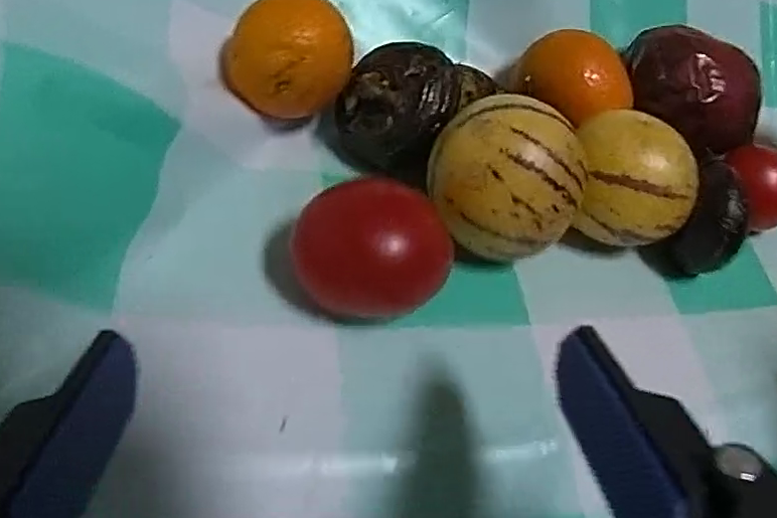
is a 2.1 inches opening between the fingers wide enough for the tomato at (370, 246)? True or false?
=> true
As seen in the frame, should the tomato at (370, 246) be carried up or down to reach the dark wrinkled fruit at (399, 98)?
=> up
